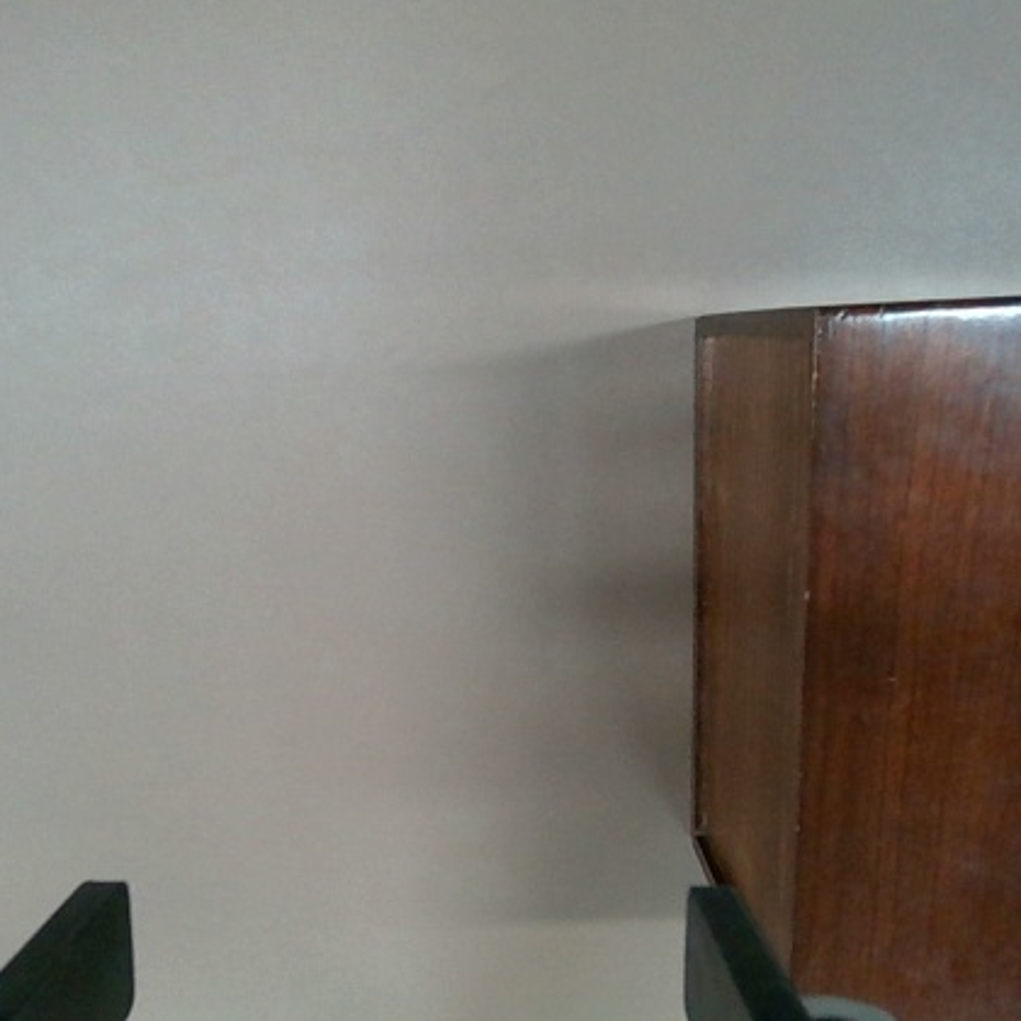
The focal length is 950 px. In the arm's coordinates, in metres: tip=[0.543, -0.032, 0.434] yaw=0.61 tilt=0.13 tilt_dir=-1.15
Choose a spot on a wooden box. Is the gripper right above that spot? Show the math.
Wooden box: at (995, 691)
Going straight down, the gripper lands at: (467, 529)
Error right in the picture ≈ 0.226 m
Error up in the picture ≈ -0.037 m
Picture right, in the arm's axes = (cos(yaw), sin(yaw)) = (cos(0.61), sin(0.61)) = (0.820, 0.573)
Picture up, in the arm's axes = (-sin(yaw), cos(yaw)) = (-0.573, 0.820)
Move = error right × picture right + error up × picture up = 0.226 × (0.820, 0.573) + (-0.037) × (-0.573, 0.820) = (0.207, 0.099) m
New position = tip + move = (0.543, -0.032) + (0.207, 0.099) = (0.750, 0.067) m
Distance to move = √(0.207² + 0.099²) = 0.229 m
Lined up (within 0.02 m)? 0.229 ≥ 0.02, so no
